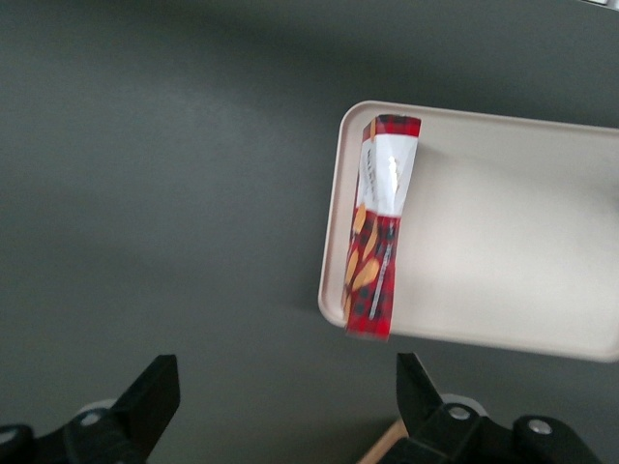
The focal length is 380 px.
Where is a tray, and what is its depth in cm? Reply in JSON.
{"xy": [508, 258], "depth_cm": 44.6}
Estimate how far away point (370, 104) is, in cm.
43.1
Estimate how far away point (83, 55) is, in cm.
45.0
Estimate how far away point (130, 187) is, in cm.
46.7
